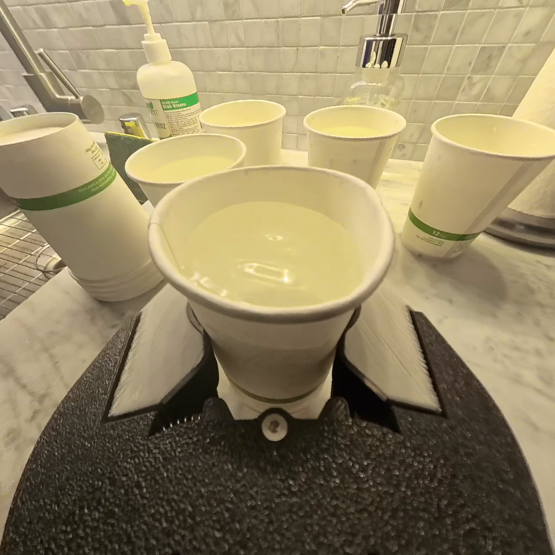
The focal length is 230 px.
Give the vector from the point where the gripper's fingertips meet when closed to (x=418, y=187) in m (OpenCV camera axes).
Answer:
(0.133, -0.070, 0.067)

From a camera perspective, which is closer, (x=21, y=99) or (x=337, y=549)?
(x=337, y=549)

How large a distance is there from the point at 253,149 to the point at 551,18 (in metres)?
0.352

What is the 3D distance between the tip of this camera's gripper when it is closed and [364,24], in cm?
35.6

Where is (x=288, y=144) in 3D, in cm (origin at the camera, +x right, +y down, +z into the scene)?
(2.0, -24.7, 43.5)

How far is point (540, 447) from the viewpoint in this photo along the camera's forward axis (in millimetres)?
141

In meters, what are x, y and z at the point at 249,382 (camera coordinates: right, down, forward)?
(-0.012, 0.045, 0.100)

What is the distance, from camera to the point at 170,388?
63mm

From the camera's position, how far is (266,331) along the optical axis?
0.191 feet

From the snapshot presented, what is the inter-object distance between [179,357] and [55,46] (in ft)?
2.308

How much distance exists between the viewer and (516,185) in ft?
0.554

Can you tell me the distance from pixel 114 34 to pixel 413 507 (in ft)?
2.110

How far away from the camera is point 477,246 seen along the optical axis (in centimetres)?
25.5

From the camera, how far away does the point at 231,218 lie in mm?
119

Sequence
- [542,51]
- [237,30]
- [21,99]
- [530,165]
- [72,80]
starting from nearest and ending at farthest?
[530,165] < [542,51] < [237,30] < [72,80] < [21,99]

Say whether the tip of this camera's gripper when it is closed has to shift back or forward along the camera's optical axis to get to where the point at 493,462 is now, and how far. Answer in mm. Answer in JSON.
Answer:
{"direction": "back", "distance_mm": 103}

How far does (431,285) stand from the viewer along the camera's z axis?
223mm

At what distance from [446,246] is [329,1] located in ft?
1.101

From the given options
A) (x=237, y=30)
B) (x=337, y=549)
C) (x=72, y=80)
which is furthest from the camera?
(x=72, y=80)

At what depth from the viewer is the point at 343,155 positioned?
0.197 meters

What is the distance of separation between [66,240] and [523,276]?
0.403 m

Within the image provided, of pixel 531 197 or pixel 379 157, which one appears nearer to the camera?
pixel 379 157

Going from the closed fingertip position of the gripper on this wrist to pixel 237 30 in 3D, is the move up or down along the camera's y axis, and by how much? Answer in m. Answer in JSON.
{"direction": "up", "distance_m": 0.345}

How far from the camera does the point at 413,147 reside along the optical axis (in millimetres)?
376

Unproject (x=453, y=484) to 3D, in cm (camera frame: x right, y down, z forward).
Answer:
(3.4, 4.0, 4.5)

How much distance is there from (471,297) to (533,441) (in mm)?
109

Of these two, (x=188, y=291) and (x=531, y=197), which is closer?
(x=188, y=291)
